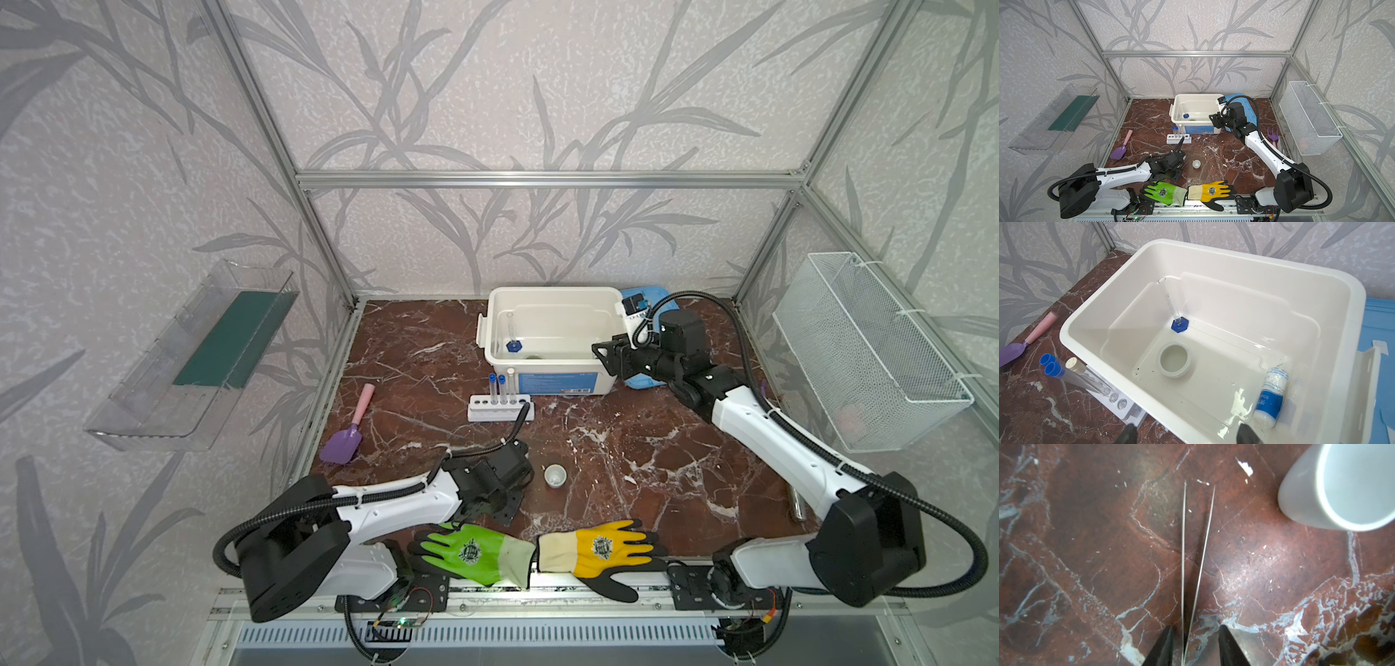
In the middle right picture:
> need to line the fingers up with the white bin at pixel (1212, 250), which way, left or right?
right
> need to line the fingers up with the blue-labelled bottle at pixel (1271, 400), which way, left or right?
right
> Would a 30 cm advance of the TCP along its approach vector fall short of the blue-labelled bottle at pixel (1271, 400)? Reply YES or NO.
NO
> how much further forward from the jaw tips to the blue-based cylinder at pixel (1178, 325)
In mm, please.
323 mm
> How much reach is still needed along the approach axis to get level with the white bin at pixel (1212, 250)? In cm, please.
24.7 cm
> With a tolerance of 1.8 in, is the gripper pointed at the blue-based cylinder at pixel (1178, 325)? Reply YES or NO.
NO
